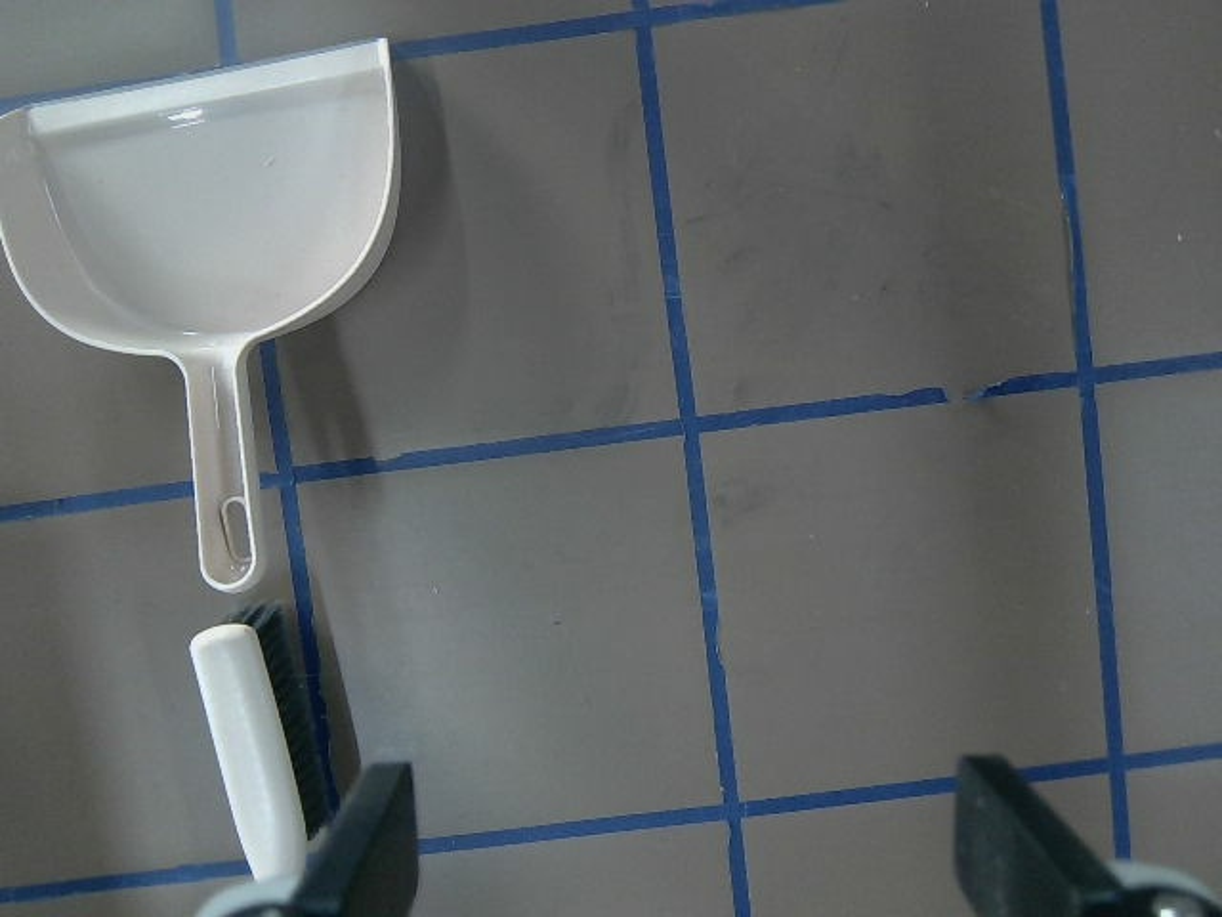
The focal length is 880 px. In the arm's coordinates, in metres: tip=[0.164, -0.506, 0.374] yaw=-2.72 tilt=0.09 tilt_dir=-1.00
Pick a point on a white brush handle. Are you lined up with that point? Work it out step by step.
White brush handle: at (231, 673)
Going straight down, the gripper lands at: (646, 551)
Gap right in the picture ~ -0.228 m
Gap up in the picture ~ -0.057 m
Picture right, in the arm's axes = (cos(yaw), sin(yaw)) = (cos(-2.72), sin(-2.72)) = (-0.912, -0.409)
Picture up, in the arm's axes = (-sin(yaw), cos(yaw)) = (0.409, -0.912)
Move = gap right * picture right + gap up * picture up = -0.228 * (-0.912, -0.409) + (-0.057) * (0.409, -0.912) = (0.185, 0.145) m
Goal = tip + move = (0.164, -0.506) + (0.185, 0.145) = (0.349, -0.361) m
Length of the move = sqrt(0.185**2 + 0.145**2) = 0.235 m
Lined up (within 0.02 m)? 0.235 >= 0.02, so no
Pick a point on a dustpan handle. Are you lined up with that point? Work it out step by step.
Dustpan handle: at (218, 392)
Going straight down, the gripper lands at: (646, 551)
Gap right in the picture ~ -0.227 m
Gap up in the picture ~ 0.097 m
Picture right, in the arm's axes = (cos(yaw), sin(yaw)) = (cos(-2.72), sin(-2.72)) = (-0.912, -0.409)
Picture up, in the arm's axes = (-sin(yaw), cos(yaw)) = (0.409, -0.912)
Move = gap right * picture right + gap up * picture up = -0.227 * (-0.912, -0.409) + 0.097 * (0.409, -0.912) = (0.247, 0.004) m
Goal = tip + move = (0.164, -0.506) + (0.247, 0.004) = (0.411, -0.502) m
Length of the move = sqrt(0.247**2 + 0.004**2) = 0.247 m
Lined up (within 0.02 m)? 0.247 >= 0.02, so no
